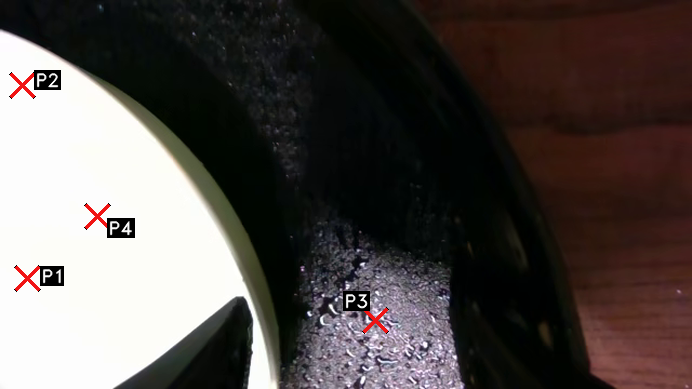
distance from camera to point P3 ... 4.2 in
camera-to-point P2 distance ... 4.4 in
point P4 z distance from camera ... 4.6 in
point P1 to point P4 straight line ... 1.9 in
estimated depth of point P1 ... 5.2 in
